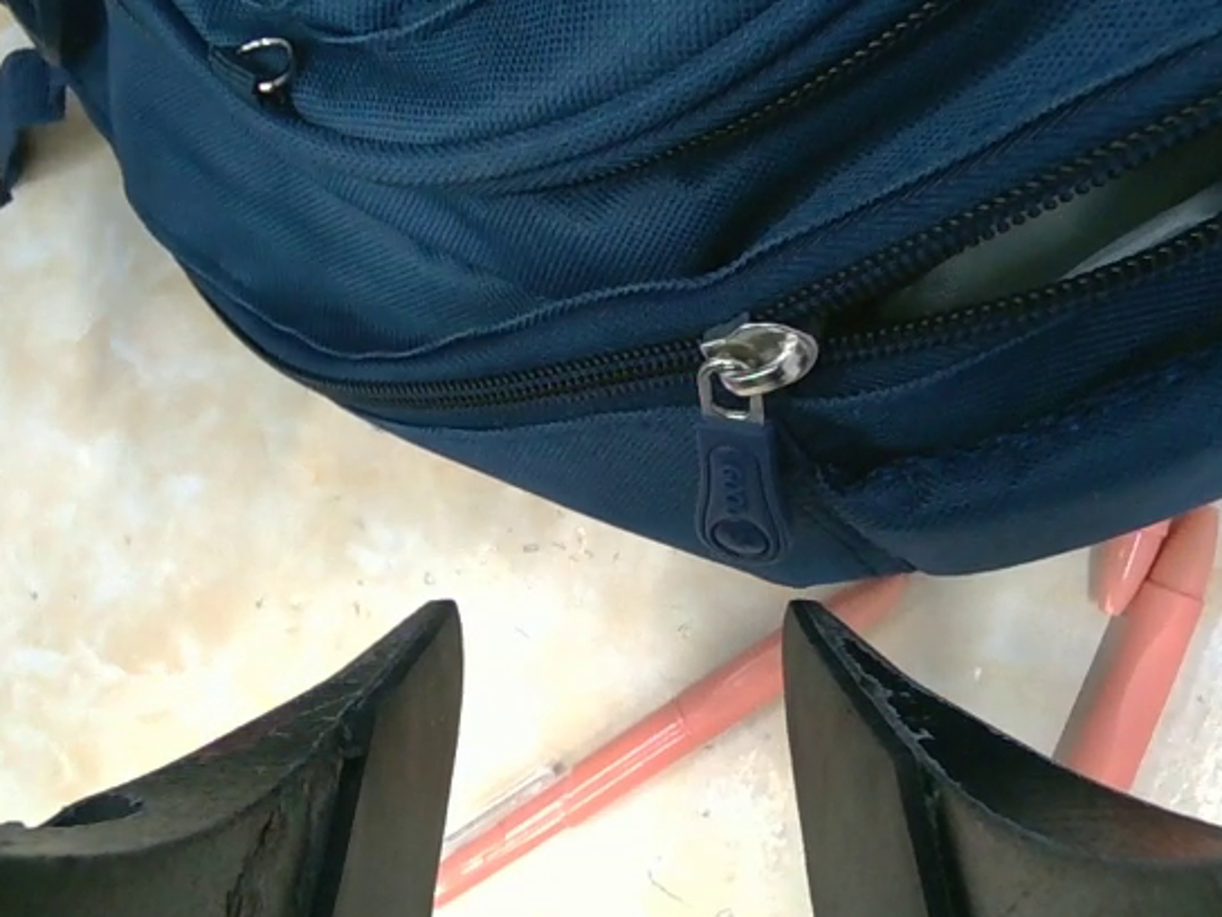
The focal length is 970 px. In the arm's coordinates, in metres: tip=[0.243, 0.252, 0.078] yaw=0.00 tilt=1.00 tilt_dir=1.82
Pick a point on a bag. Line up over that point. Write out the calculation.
Bag: pixel (883, 255)
Going straight down, the gripper lands at: (735, 604)
Error right in the picture ≈ 0.043 m
Error up in the picture ≈ 0.045 m
Picture right, in the arm's axes = (cos(yaw), sin(yaw)) = (cos(0.00), sin(0.00)) = (1.000, 0.000)
Picture up, in the arm's axes = (-sin(yaw), cos(yaw)) = (0.000, 1.000)
Move = error right × picture right + error up × picture up = 0.043 × (1.000, 0.000) + 0.045 × (0.000, 1.000) = (0.043, 0.045) m
Goal = tip + move = (0.243, 0.252) + (0.043, 0.045) = (0.286, 0.297) m
Distance to move = √(0.043² + 0.045²) = 0.062 m
Lined up to begin with (within 0.02 m)? 0.062 ≥ 0.02, so no
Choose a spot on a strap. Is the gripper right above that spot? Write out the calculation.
Strap: pixel (23, 102)
Going straight down, the gripper lands at: (735, 604)
Error right in the picture ≈ -0.193 m
Error up in the picture ≈ 0.134 m
Picture right, in the arm's axes = (cos(yaw), sin(yaw)) = (cos(0.00), sin(0.00)) = (1.000, 0.000)
Picture up, in the arm's axes = (-sin(yaw), cos(yaw)) = (0.000, 1.000)
Move = error right × picture right + error up × picture up = -0.193 × (1.000, 0.000) + 0.134 × (0.000, 1.000) = (-0.193, 0.134) m
Goal = tip + move = (0.243, 0.252) + (-0.193, 0.134) = (0.050, 0.386) m
Distance to move = √((-0.193)² + 0.134²) = 0.235 m
Lined up (within 0.02 m)? 0.235 ≥ 0.02, so no
